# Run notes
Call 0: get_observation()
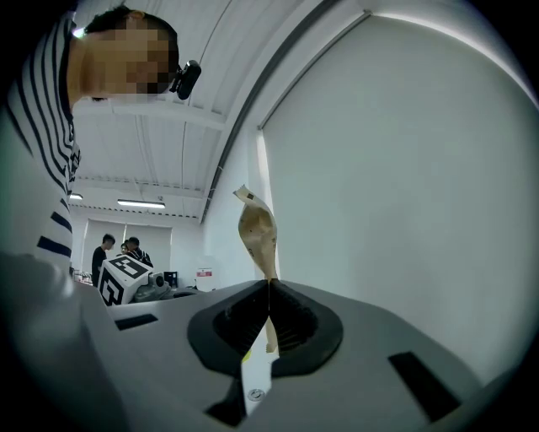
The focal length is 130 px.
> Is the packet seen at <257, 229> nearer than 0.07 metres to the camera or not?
No.
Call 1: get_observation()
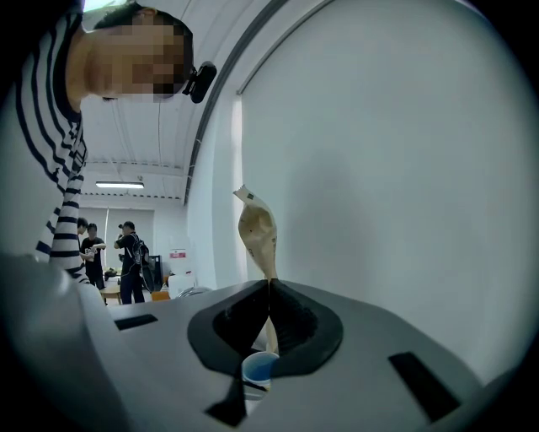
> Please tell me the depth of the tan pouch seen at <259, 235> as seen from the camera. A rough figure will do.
0.1 metres, roughly.
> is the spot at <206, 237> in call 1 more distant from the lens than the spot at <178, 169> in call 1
No.
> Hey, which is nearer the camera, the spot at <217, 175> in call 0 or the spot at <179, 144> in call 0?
The spot at <179, 144> in call 0, I think.
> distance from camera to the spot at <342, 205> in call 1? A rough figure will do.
It's roughly 0.3 metres from the lens.
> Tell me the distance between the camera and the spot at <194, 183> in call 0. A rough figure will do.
It's roughly 2.4 metres from the lens.
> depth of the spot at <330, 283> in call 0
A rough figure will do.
Somewhere near 0.5 metres.
